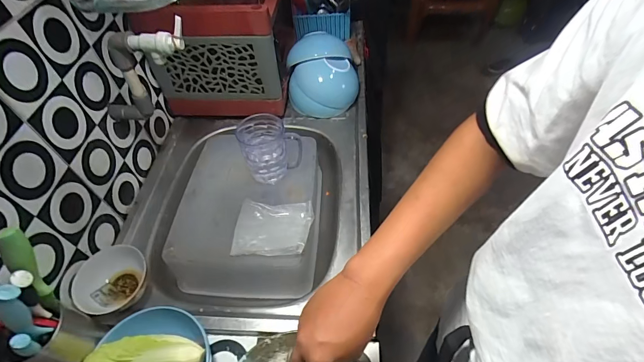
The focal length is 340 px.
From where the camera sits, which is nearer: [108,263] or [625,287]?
[625,287]

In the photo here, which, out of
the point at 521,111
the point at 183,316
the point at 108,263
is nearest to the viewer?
the point at 521,111

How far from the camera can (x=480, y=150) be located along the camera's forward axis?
1.246 feet

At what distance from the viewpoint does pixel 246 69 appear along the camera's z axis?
2.569 feet

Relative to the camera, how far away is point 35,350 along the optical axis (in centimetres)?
42.4

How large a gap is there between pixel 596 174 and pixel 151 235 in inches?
27.88

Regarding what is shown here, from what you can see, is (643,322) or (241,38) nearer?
(643,322)

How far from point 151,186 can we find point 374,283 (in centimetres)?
60.2

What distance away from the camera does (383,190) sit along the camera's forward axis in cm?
172.6

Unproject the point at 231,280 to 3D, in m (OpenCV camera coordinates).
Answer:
(-0.177, 0.194, 0.673)

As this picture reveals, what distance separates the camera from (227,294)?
2.314 ft

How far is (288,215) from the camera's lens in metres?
0.663

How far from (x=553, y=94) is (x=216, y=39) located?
0.642m

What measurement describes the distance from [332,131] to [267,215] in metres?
0.317

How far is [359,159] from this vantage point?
79.8 centimetres

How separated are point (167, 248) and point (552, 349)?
1.963 ft

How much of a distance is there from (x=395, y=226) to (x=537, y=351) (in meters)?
0.164

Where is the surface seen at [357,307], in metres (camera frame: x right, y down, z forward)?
(0.036, 0.128, 0.348)

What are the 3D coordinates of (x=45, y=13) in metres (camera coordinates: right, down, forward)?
(-0.408, -0.247, 0.508)

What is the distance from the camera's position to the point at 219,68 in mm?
781

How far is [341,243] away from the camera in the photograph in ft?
2.201

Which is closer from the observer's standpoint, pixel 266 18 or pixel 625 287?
pixel 625 287

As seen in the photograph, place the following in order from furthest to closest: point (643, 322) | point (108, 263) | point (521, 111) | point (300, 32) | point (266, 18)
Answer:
point (300, 32)
point (266, 18)
point (108, 263)
point (521, 111)
point (643, 322)
